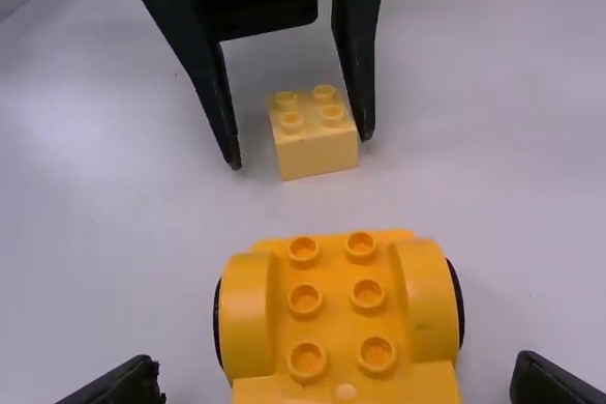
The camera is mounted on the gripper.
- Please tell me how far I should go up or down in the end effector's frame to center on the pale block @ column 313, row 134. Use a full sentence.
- The TCP, moving up or down in gripper coordinates to center on the pale block @ column 313, row 134, needs to go 3.7cm up.
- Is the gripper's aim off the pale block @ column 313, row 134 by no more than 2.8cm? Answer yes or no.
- No
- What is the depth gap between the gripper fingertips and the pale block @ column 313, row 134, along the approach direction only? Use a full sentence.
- For the fingertips to be even with the pale block @ column 313, row 134, the arm must advance 8.5cm.
